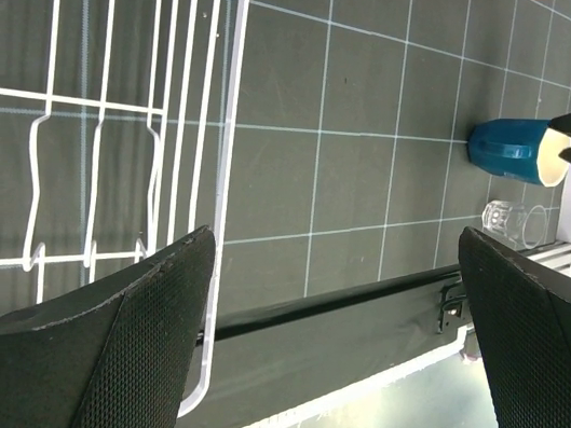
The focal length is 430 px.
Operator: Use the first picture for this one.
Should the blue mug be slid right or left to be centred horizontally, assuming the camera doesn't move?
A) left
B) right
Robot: A
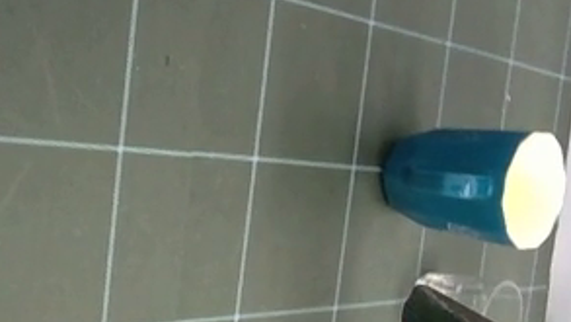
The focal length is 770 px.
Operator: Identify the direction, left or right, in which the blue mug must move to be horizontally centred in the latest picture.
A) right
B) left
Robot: B
